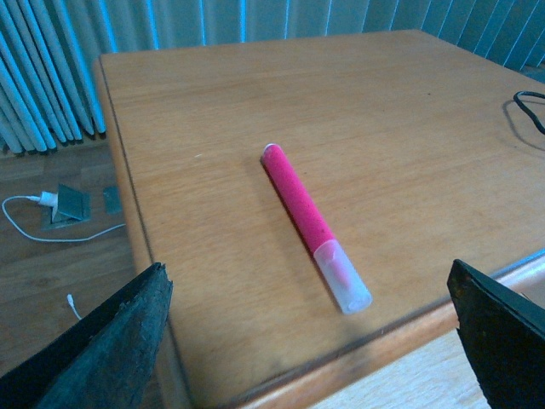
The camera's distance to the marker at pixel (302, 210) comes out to 199 mm.
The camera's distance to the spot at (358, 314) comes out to 165 mm.
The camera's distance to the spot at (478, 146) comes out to 291 mm.
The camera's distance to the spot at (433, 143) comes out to 289 mm.
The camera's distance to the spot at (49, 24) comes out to 893 mm.
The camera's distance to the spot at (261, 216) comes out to 209 mm.
